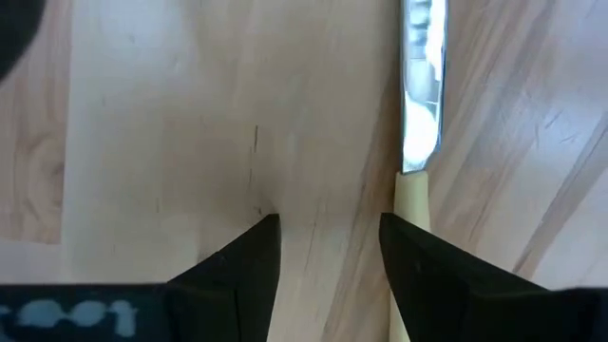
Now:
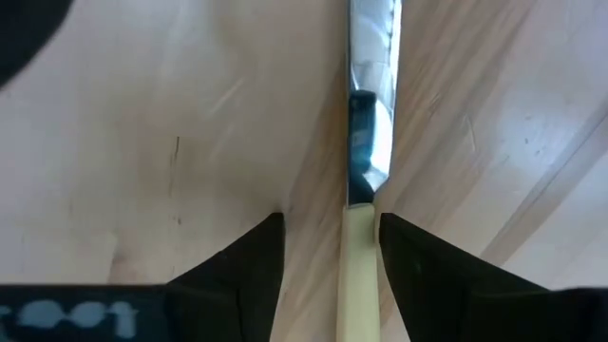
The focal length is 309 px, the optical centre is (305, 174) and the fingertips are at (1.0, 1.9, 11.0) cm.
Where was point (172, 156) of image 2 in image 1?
[251, 145]
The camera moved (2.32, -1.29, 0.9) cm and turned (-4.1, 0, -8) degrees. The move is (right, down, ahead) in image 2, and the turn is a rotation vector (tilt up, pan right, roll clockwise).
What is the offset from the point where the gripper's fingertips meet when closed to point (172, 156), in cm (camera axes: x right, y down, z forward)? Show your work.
Match in image 1: (251, 145)
Lens distortion: small
With the camera's turn undone = (251, 145) rotated by (4.1, 0, 8) degrees = (257, 115)
Parallax in x = 257 - 172 = 85 px
Pixels from centre = 257 - 305 = -48 px
Depth = (focal length * move right - pixels from centre * move ahead) / parallax = (309 * 2.32 - (-48) * 0.9) / 85 = (716.88 - (-43.2)) / 85 = 760.08 / 85 = 8.9 cm
Right of the camera = (x - centre x) * depth / focal length = (172 - 305) * 8.9 / 309 = -3.8 cm
Down from the camera = (y - centre y) * depth / focal length = (156 - 174) * 8.9 / 309 = -0.5 cm
From the fingertips = (right, down, depth) - fingertips = (-3.8, -0.5, 8.9) - (1.0, 1.9, 11.0) = (-4.8, -2.4, -2.1) cm
Would closing now pinch that exact spot? no
